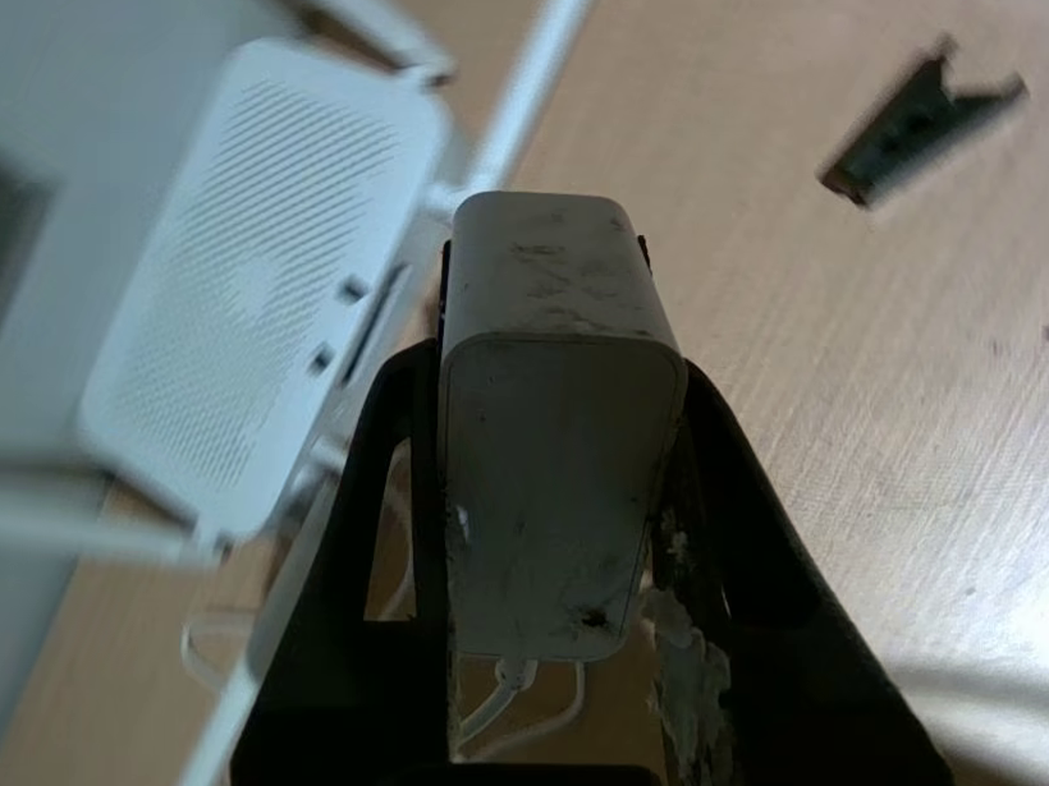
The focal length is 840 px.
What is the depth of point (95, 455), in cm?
40.2
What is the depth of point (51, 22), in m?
0.315
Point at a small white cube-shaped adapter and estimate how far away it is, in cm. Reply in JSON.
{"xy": [564, 369], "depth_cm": 9.3}
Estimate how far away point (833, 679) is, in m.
0.073
